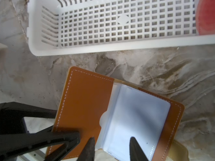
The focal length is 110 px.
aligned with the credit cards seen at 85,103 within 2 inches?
Yes
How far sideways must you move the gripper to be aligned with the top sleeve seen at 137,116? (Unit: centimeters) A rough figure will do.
Right by 3 centimeters
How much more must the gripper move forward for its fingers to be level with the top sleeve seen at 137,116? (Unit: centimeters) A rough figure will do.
5 centimeters
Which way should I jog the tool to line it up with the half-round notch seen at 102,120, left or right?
Left
